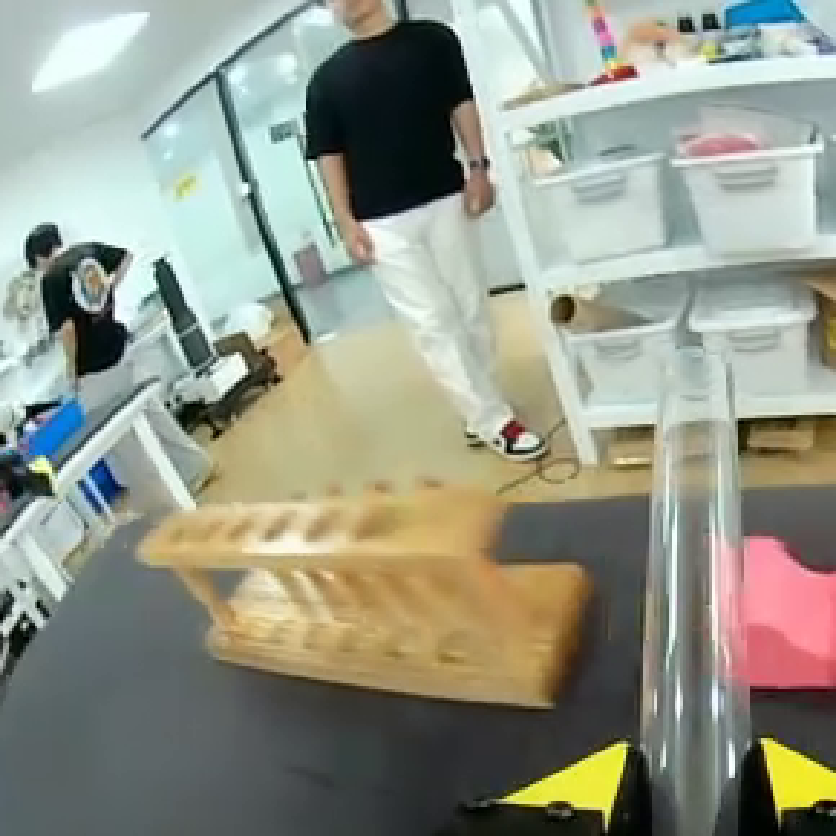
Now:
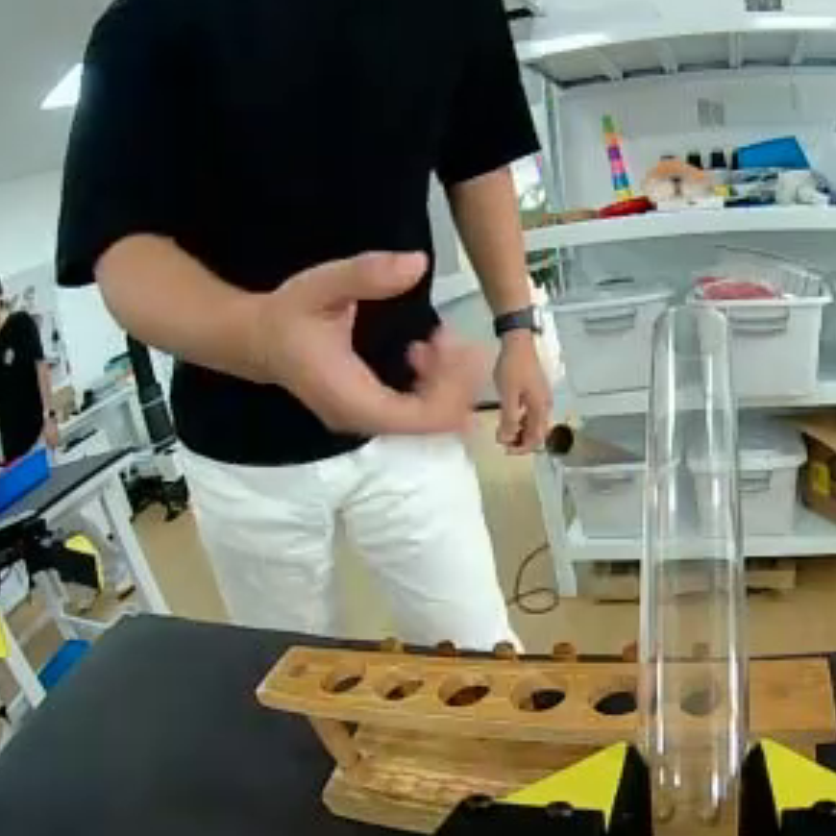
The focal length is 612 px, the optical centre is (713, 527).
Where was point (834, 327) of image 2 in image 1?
[831, 176]
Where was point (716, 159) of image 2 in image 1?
[708, 22]
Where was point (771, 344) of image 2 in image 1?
[762, 198]
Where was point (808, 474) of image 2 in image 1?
[822, 330]
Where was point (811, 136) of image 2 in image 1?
out of view
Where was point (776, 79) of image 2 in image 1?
out of view
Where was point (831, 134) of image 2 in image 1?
out of view
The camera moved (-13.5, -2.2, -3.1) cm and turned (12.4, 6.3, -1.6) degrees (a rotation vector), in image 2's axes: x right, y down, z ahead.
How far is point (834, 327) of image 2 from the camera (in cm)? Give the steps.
In image 1: (831, 176)
Lens distortion: too large to triangulate
Depth ≈ 152.7 cm
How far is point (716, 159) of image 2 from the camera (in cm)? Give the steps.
In image 1: (708, 22)
Lens distortion: too large to triangulate
Depth ≈ 150.9 cm
